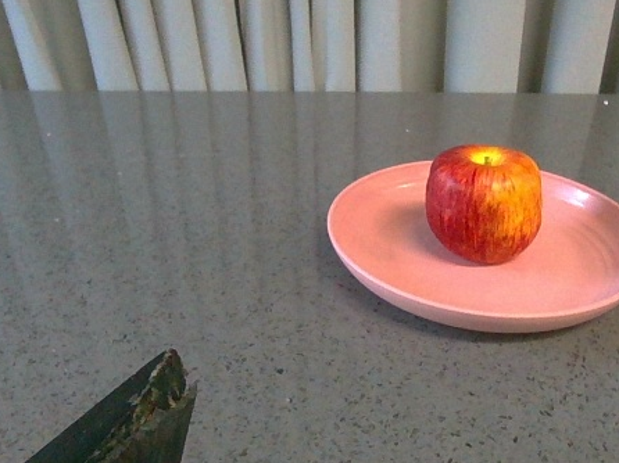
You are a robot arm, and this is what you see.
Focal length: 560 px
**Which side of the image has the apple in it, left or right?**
right

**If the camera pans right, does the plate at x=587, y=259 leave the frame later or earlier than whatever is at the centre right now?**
later

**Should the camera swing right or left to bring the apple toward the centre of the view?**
right

